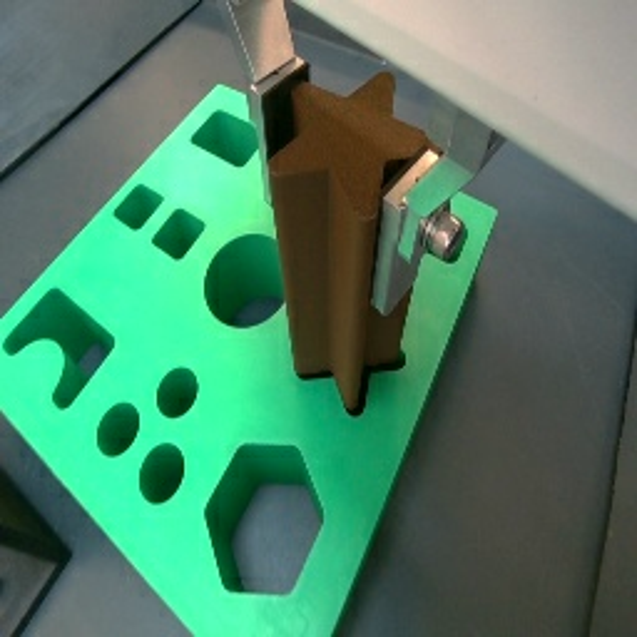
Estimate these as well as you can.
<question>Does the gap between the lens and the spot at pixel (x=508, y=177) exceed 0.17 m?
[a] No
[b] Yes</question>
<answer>b</answer>
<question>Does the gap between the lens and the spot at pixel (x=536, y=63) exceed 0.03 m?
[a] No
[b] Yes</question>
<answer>b</answer>
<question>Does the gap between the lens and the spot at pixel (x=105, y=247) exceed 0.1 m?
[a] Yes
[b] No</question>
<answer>a</answer>
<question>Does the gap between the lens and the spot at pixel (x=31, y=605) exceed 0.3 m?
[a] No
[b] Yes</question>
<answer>a</answer>
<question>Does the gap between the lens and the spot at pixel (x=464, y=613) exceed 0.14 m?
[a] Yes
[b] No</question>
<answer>a</answer>
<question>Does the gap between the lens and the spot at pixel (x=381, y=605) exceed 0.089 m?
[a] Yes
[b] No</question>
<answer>a</answer>
